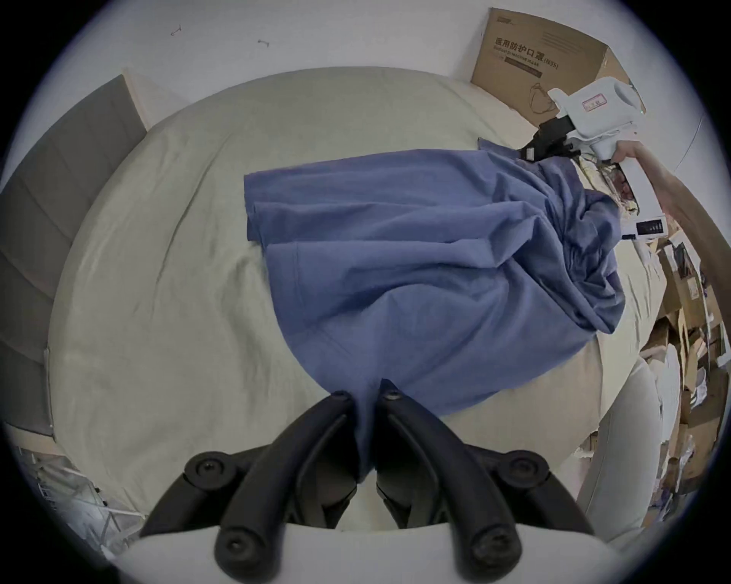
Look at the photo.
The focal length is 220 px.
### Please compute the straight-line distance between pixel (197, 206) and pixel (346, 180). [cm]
17.2 cm.

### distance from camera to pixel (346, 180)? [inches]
7.7 in.

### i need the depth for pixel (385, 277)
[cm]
16.2 cm.

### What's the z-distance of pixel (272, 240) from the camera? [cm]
16.5 cm.

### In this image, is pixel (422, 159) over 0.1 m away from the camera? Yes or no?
Yes.

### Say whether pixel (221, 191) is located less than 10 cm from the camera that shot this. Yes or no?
No.

